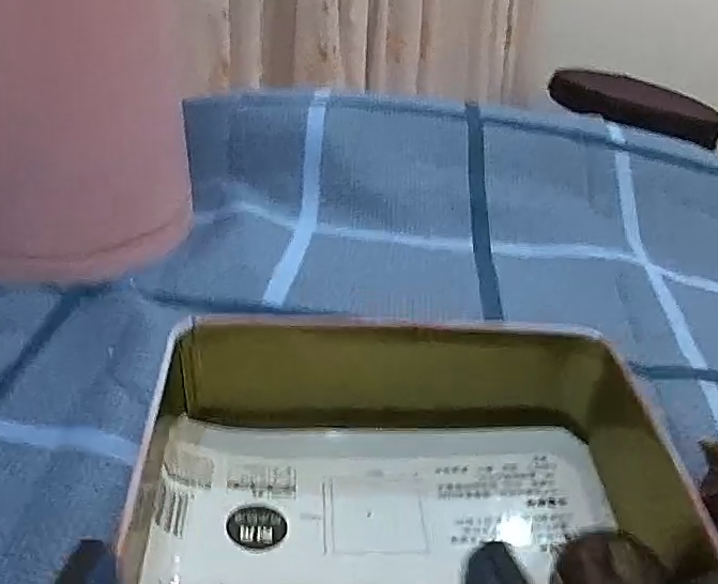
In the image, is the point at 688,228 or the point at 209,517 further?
the point at 688,228

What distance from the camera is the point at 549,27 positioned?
2452 millimetres

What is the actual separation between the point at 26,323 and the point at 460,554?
0.219 meters

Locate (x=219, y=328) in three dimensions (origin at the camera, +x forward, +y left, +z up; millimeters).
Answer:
(212, 45, -12)

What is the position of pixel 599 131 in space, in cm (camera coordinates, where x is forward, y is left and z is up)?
(43.5, -17.0, 11.6)

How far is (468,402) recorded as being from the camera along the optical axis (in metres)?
0.235

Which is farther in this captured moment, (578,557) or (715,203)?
(715,203)

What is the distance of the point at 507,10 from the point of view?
2.192 m

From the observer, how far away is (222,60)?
1220 millimetres

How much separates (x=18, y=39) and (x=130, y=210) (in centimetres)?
10.7

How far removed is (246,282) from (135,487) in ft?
0.592

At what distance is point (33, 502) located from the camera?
188mm

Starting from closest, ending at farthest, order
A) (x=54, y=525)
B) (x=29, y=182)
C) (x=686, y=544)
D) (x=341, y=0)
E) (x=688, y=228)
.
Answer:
(x=686, y=544), (x=54, y=525), (x=29, y=182), (x=688, y=228), (x=341, y=0)

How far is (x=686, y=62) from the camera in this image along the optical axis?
2278 millimetres

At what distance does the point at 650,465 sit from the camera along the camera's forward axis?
0.600 ft

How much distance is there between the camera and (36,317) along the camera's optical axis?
285 mm

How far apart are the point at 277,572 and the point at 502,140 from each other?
32.9 centimetres

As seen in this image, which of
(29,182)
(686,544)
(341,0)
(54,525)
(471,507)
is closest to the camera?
(686,544)

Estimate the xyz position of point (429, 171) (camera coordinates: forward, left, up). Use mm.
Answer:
(412, -45, 77)

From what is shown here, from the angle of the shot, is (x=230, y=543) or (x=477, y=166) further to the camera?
(x=477, y=166)

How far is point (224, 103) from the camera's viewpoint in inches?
16.93

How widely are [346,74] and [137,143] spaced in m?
1.310

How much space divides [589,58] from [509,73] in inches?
15.46
